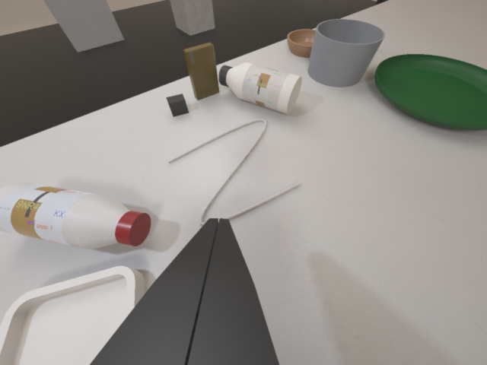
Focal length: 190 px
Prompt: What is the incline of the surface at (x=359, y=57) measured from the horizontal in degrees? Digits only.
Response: 87

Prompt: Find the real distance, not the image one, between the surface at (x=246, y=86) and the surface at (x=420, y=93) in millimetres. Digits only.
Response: 291

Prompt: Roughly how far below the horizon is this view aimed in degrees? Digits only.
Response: 56

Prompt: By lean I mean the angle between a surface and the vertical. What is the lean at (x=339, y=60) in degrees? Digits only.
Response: 3

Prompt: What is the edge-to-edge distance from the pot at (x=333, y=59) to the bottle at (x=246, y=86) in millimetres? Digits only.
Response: 77

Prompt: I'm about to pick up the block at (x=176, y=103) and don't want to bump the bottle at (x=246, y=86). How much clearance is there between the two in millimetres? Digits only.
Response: 64

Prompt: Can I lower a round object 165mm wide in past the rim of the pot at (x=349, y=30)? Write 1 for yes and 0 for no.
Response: 0

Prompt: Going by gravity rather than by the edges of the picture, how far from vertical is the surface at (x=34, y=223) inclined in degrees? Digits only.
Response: 48

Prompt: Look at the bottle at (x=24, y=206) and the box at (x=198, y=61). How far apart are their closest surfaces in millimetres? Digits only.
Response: 209

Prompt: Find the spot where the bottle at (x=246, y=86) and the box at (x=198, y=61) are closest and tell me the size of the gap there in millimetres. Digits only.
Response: 5

